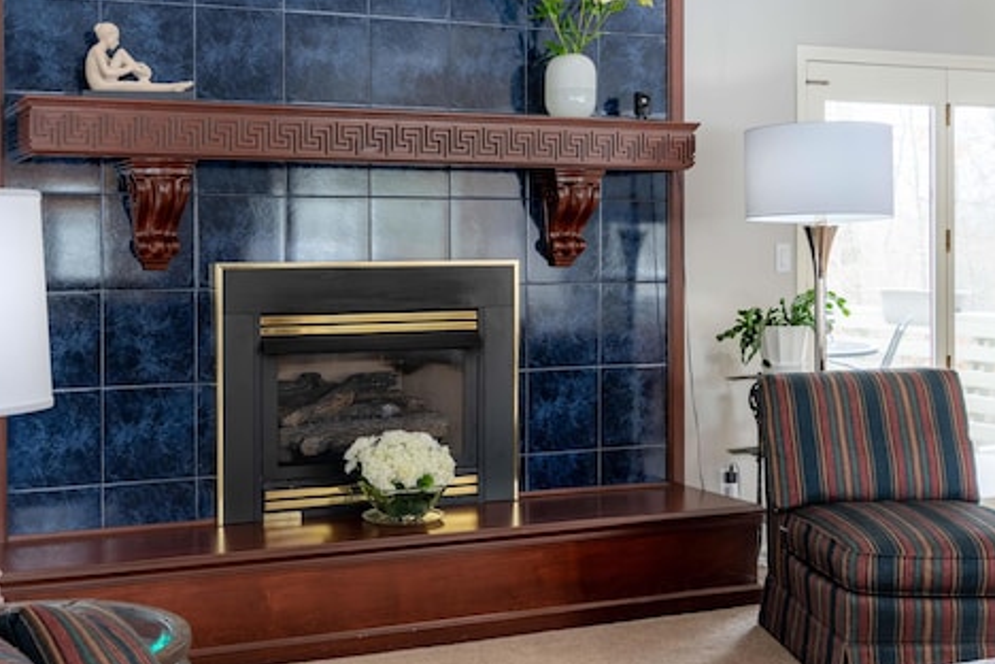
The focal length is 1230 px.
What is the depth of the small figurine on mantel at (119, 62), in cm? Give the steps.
Edges: (84, 80), (194, 82)
Actual span ≈ 32.5 cm
Apparent span = √((194 - 84)² + (82 - 80)²) = 110 px
Distance from the camera = focal length · actual span / apparent span = 1230 · 32.5 / 110 = 363.4 cm
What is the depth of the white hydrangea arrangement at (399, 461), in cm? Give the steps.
Edges: (344, 465), (454, 458)
Actual span ≈ 33.7 cm
Apparent span = √((454 - 344)² + (465 - 458)²) = 110 px
Distance from the camera = focal length · actual span / apparent span = 1230 · 33.7 / 110 = 376.8 cm
